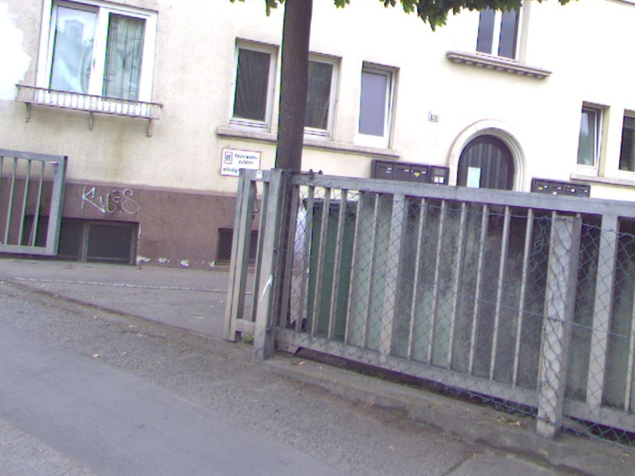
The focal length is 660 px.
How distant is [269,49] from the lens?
29.6 feet

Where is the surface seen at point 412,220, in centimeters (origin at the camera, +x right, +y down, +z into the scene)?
(59, -10, 403)

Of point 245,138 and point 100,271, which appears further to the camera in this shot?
point 245,138

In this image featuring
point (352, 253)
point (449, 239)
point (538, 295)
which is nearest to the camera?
point (538, 295)

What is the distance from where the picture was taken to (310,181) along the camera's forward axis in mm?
4457

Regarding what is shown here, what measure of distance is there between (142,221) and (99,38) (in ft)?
7.08

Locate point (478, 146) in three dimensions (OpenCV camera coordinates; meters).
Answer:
(2.60, -1.41, 10.36)

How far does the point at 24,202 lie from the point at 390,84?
15.8 feet

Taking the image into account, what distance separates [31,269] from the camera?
308 inches

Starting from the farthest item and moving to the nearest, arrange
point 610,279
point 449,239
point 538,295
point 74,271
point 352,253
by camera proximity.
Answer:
point 74,271
point 352,253
point 449,239
point 538,295
point 610,279

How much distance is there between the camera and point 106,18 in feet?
27.7

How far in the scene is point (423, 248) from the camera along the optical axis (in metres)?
3.91

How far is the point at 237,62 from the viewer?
8928 mm

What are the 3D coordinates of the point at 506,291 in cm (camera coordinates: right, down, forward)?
(104, 29, 357)

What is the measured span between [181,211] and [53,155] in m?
1.53

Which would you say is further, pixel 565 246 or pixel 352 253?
pixel 352 253

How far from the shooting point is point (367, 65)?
9.31 meters

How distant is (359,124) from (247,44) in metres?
1.81

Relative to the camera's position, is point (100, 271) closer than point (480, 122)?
Yes

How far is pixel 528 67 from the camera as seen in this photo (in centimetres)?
957

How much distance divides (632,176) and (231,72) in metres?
6.79

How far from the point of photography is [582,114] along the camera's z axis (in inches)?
395

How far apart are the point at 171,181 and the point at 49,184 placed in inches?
51.4
